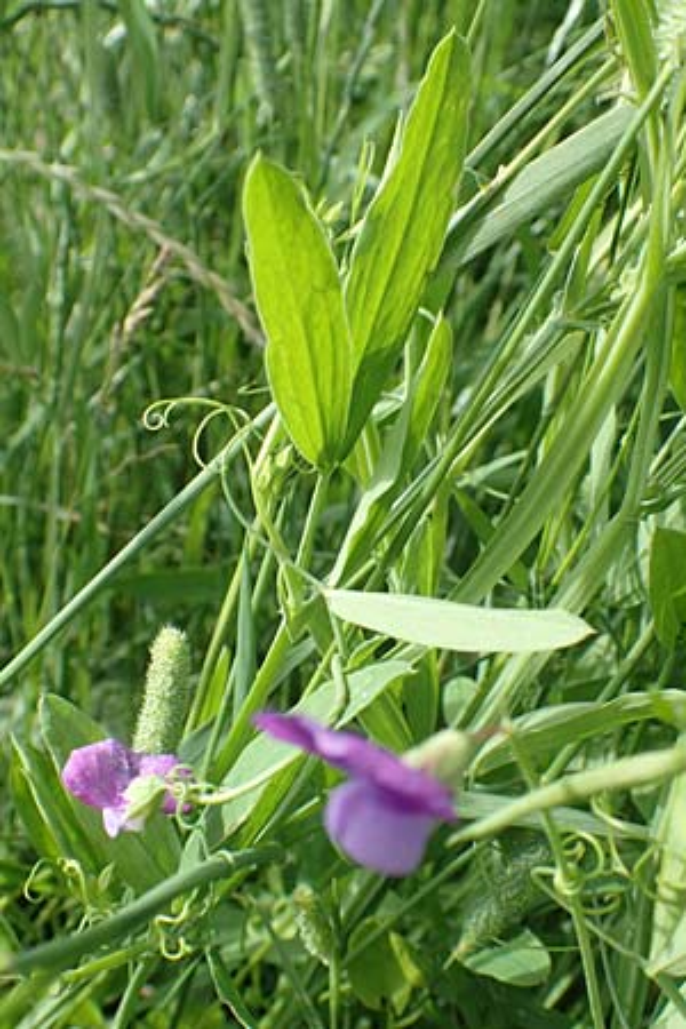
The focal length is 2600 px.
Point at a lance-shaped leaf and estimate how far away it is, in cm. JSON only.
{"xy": [405, 225], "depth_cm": 42.7}
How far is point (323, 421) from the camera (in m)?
0.425
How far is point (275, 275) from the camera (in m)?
0.410
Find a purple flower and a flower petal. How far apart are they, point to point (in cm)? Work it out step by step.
Purple flower: at (371, 796), depth: about 29.7 cm
Flower petal: at (364, 762), depth: about 29.7 cm
Gap in the image plane: about 0.4 cm
Depth gap = 29.7 - 29.7 = 0.0 cm
Total distance = sqrt(gap in the image plane^2 + depth gap^2) = sqrt(0.4^2 + 0.0^2) = 0.4 cm
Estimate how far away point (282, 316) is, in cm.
41.4
